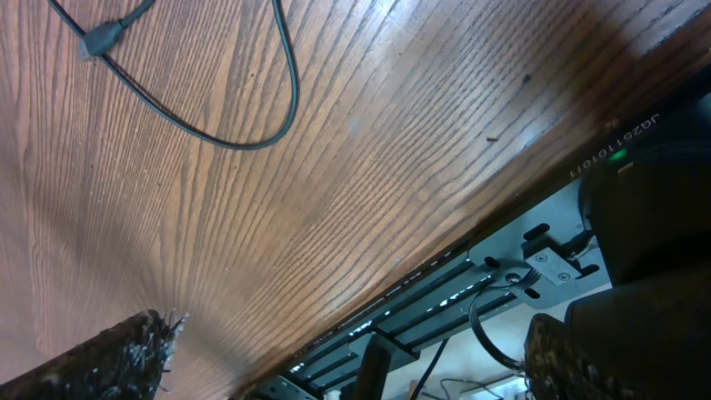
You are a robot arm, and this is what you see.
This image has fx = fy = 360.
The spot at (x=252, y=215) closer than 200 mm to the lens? No
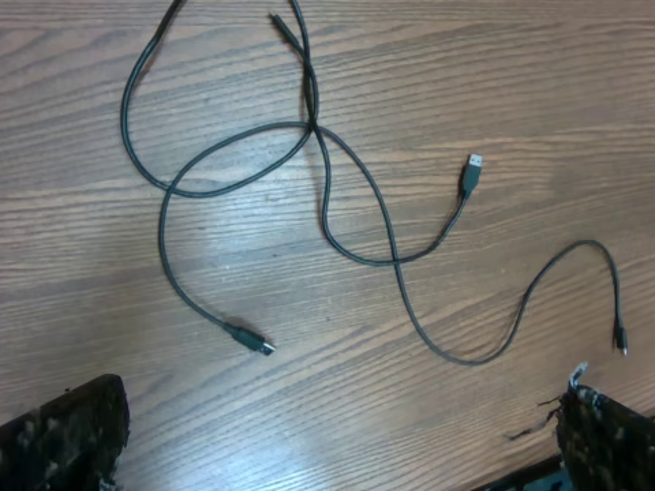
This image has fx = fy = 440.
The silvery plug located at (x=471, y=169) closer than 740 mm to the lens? Yes
